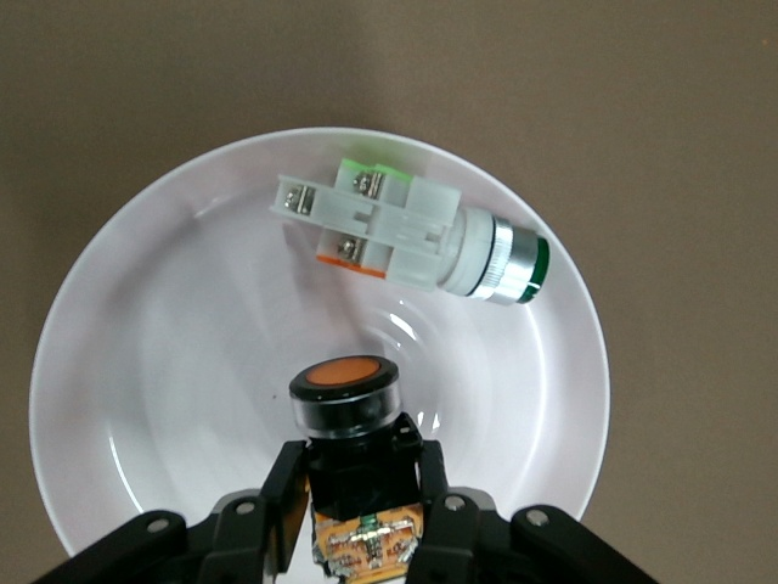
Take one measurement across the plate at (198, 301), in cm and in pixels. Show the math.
Physical span ≈ 17.3 cm
Edge pixels: (38, 351), (594, 312)
Apparent span = √((594 − 38)² + (351 − 312)²) = 557 px
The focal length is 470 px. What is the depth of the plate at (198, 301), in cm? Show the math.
Distance from the camera = focal length × physical span / apparent span = 470 × 17.3 / 557 = 14.6 cm
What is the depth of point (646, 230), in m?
0.17
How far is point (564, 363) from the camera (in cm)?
16.6
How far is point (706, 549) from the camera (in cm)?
19.4
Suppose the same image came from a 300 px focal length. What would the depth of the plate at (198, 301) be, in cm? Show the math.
Distance from the camera = focal length × physical span / apparent span = 300 × 17.3 / 557 = 9.3 cm
